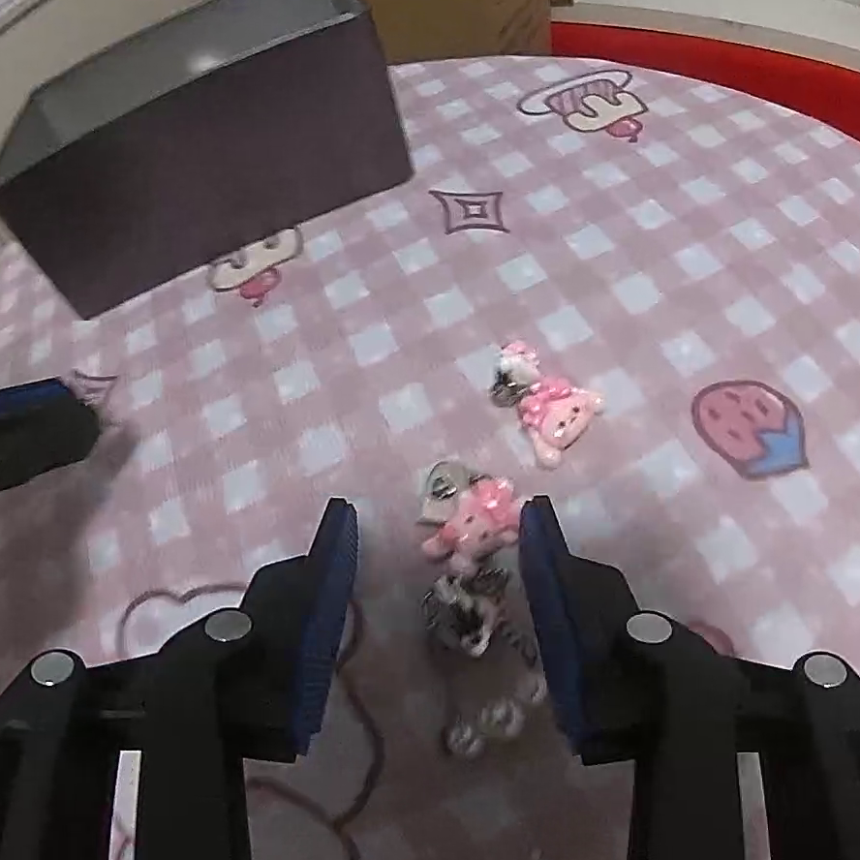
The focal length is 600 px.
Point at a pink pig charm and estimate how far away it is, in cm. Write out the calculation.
Location: (486, 522)
Edges: (449, 569), (511, 484)
Apparent span = sqrt((511 - 449)^2 + (569 - 484)^2) = 105 px
True span: about 2.4 cm
Depth = focal length * true span / apparent span = 600 * 2.4 / 105 = 13.7 cm
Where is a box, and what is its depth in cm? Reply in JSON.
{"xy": [238, 120], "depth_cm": 16.9}
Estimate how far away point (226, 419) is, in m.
0.164
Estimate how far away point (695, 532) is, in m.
0.124
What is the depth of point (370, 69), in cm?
17.2
